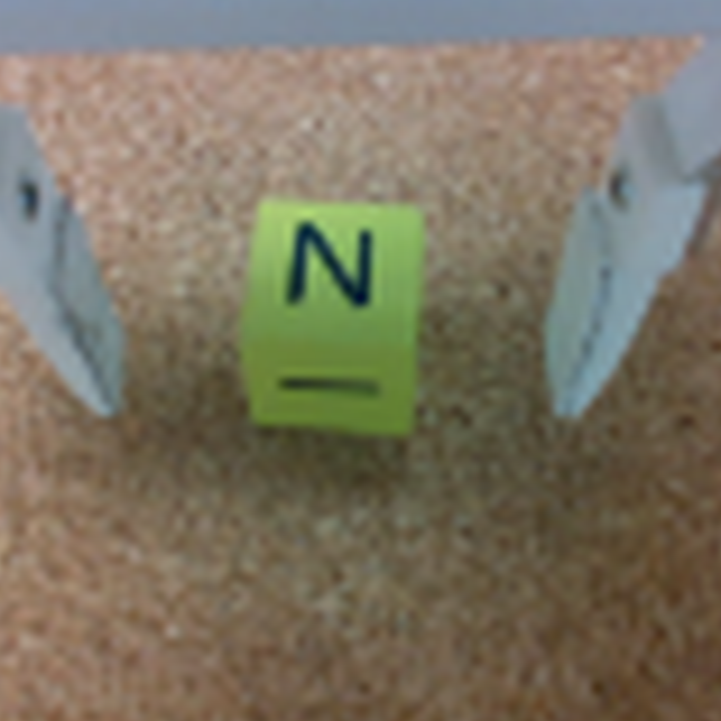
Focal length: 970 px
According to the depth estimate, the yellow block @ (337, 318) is 17 cm from the camera.
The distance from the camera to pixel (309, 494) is 20 cm.
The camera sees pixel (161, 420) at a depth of 21 cm.
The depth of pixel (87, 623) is 19 cm.
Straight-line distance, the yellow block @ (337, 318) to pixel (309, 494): 5 cm.
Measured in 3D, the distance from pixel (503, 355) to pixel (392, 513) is 5 cm.
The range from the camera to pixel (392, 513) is 20 cm.
